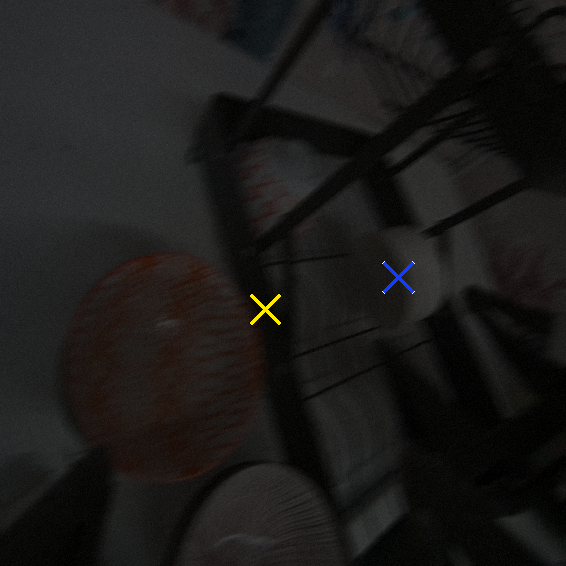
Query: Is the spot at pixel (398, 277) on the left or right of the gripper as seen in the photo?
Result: right
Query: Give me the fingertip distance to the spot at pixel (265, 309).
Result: approximately 17.3 cm
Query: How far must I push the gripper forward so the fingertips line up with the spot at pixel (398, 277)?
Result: approximately 23.0 cm
